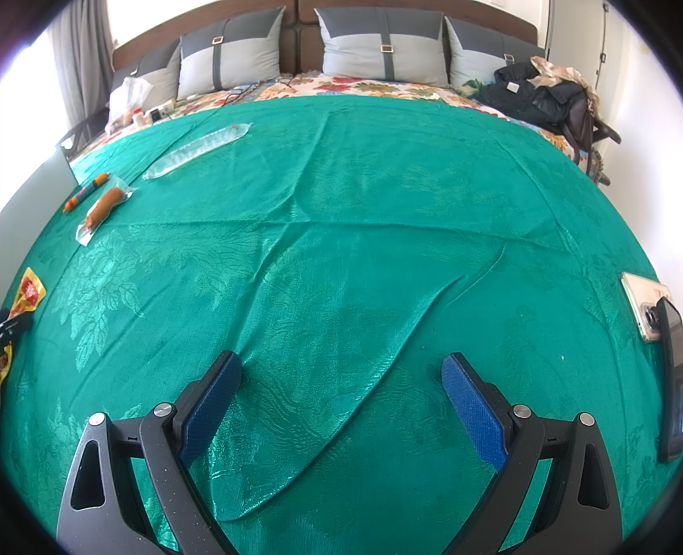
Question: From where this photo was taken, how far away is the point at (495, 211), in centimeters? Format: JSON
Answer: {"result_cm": 18.2}

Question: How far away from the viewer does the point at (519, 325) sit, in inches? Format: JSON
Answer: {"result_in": 4.8}

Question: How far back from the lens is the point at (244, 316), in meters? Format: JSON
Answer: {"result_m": 0.131}

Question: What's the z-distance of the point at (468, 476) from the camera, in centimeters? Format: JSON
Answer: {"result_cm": 8.1}

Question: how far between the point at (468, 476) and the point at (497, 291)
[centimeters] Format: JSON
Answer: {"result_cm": 10.3}

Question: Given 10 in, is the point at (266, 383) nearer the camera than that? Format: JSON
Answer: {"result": true}

